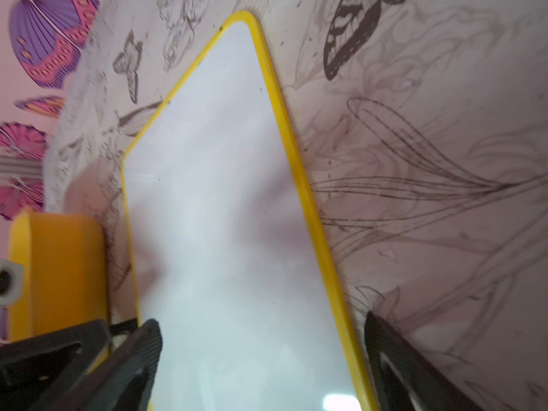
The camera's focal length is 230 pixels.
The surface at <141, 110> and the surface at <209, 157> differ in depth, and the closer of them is the surface at <209, 157>.
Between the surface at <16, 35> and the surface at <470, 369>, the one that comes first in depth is the surface at <470, 369>.
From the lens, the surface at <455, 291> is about 8 centimeters away.
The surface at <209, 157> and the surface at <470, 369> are 16 centimeters apart.
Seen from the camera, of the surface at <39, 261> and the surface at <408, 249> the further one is the surface at <39, 261>.
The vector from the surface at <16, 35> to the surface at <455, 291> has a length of 60 centimeters.
